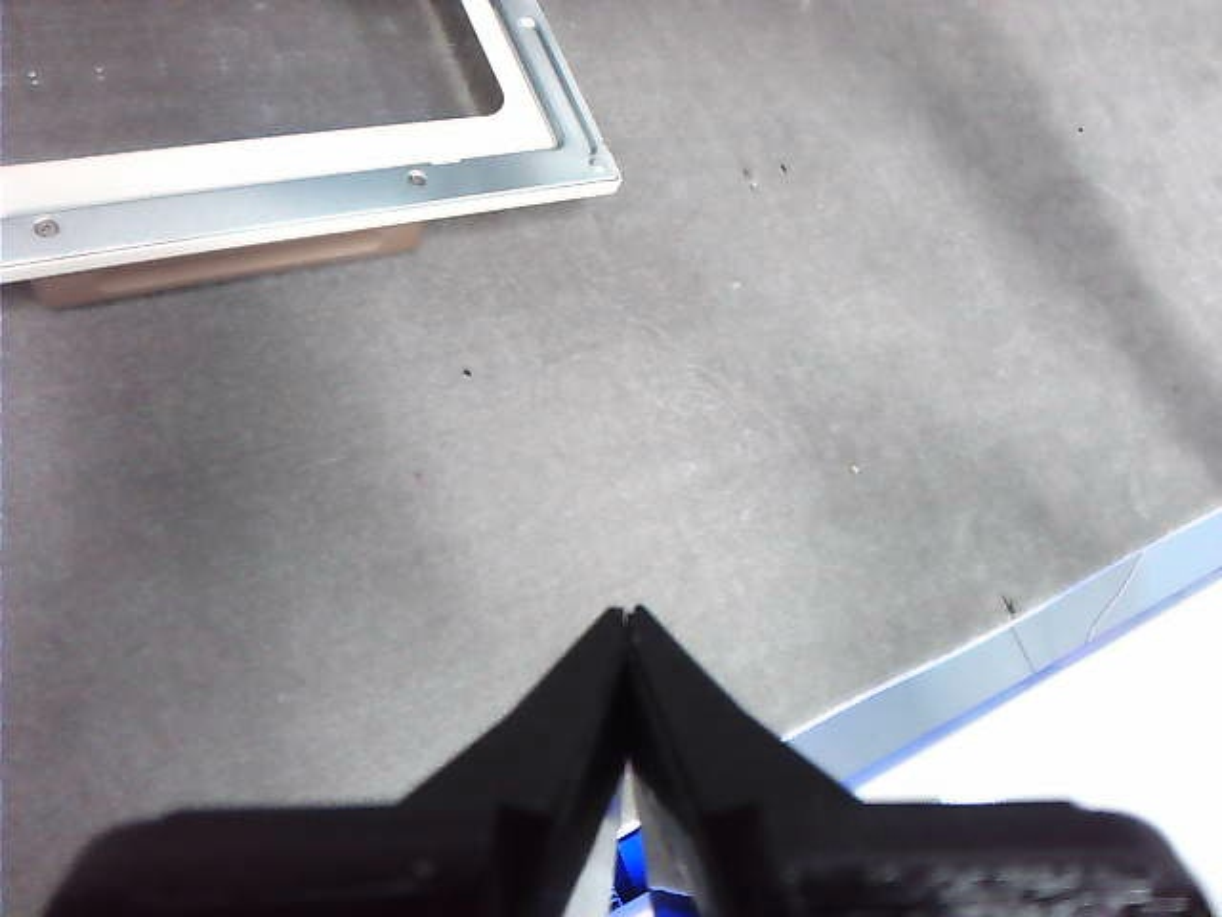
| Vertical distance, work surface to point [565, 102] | 0.036 meters |
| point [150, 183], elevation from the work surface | 0.042 meters |
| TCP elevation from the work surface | 0.201 meters |
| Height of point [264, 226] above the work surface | 0.043 meters |
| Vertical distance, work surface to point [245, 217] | 0.043 meters |
